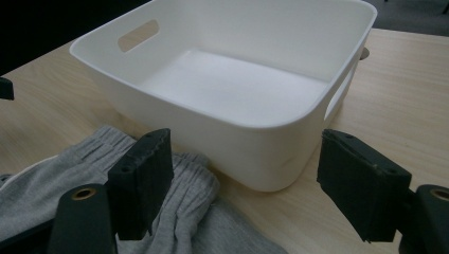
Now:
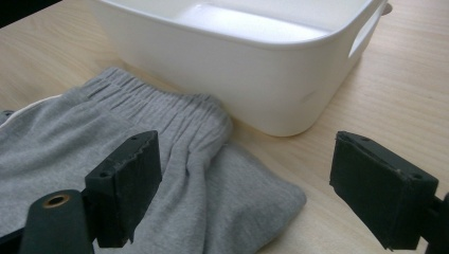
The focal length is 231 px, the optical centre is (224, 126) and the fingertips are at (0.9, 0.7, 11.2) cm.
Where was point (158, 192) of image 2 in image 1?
out of view
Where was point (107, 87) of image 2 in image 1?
[100, 147]
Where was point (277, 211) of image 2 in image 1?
out of view
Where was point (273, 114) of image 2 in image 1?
[257, 175]
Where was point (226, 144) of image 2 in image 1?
[213, 204]
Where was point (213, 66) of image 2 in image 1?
[198, 133]
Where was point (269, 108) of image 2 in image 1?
[252, 170]
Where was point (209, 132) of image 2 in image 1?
[196, 196]
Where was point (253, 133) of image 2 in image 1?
[240, 188]
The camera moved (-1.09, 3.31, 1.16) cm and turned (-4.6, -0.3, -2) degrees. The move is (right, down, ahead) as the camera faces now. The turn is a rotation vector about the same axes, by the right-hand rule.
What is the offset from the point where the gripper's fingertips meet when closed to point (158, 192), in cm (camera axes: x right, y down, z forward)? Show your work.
Same point in image 1: out of view, so can't triangulate
Estimated depth ≈ 14.9 cm
Right of the camera = (x − centre x) × depth / focal length = (158 − 224) × 14.9 / 231 = -4.3 cm
Down from the camera = (y − centre y) × depth / focal length = (192 − 126) × 14.9 / 231 = 4.3 cm
From the fingertips = (right, down, depth) − fingertips = (-4.3, 4.3, 14.9) − (0.9, 0.7, 11.2) = (-5.2, 3.6, 3.7) cm
Would closing now pinch that exact spot? no
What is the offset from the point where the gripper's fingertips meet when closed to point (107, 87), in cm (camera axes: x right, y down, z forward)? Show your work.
Same point in image 1: (100, 147)
Lens distortion: small
Without the rotation = (100, 147) rotated by (4.6, 0.3, 2) degrees = (102, 124)
Parallax in y = 124 − 87 = 37 px
Pixels from centre = 124 − 126 = -2 px
Depth = (focal length × move down − pixels from centre × move ahead) / parallax = (231 × 3.31 − (-2) × 1.16) / 37 = (764.61 − (-2.32)) / 37 = 766.93 / 37 = 20.7 cm
Right of the camera = (x − centre x) × depth / focal length = (107 − 224) × 20.7 / 231 = -10.5 cm
Down from the camera = (y − centre y) × depth / focal length = (87 − 126) × 20.7 / 231 = -3.5 cm
From the fingertips = (right, down, depth) − fingertips = (-10.5, -3.5, 20.7) − (0.9, 0.7, 11.2) = (-11.4, -4.2, 9.5) cm
Would closing now pinch that exact spot? no
